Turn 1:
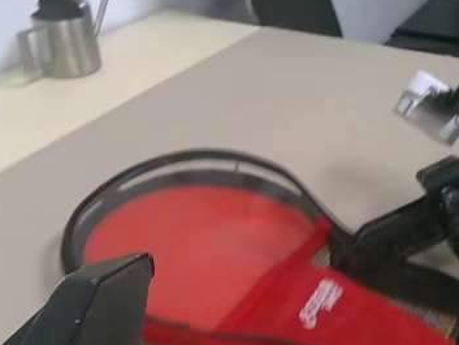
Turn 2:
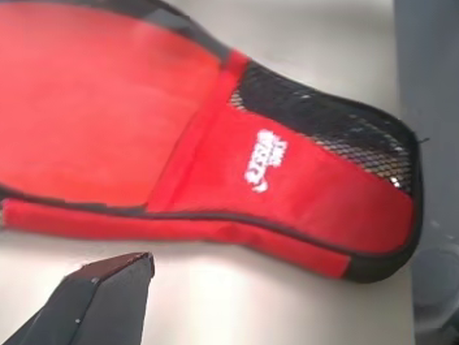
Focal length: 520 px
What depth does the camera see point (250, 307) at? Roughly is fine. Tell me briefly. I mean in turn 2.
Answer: Point (250, 307) sits about 200 mm away.
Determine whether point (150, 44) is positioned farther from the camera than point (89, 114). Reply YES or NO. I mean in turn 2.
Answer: YES
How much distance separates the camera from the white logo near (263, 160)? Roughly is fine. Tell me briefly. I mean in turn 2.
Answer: Approximately 225 mm.
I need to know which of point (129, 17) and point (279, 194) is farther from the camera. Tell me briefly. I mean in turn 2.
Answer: Probably point (129, 17).
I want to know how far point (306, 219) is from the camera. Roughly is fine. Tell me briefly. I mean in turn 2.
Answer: Depth: 209 mm.
